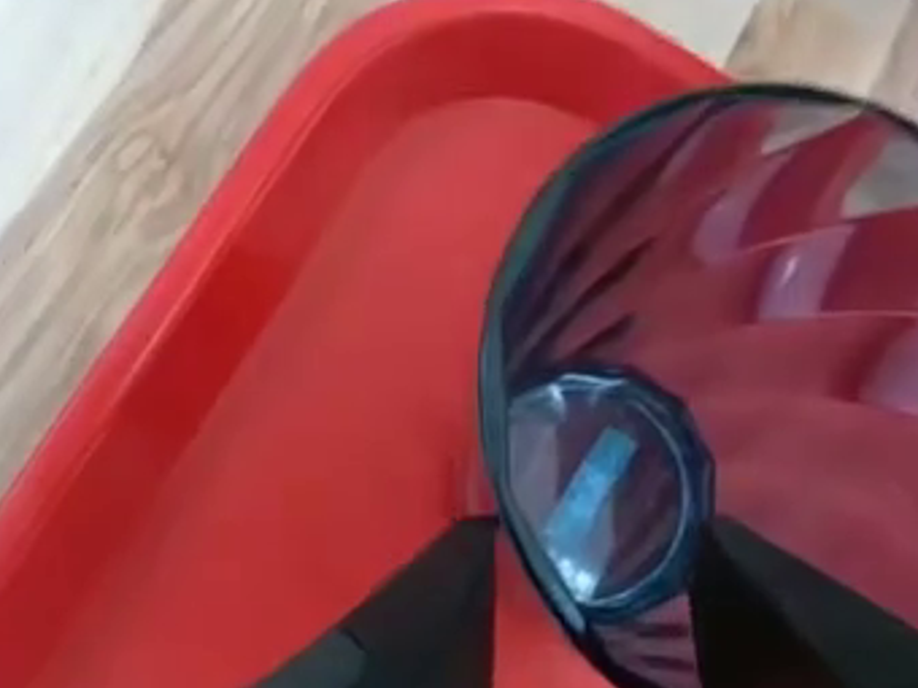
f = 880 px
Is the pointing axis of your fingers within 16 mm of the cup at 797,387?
No
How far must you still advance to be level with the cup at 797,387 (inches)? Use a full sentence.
For the fingertips to be even with the cup at 797,387, the arm must advance 1.6 in.
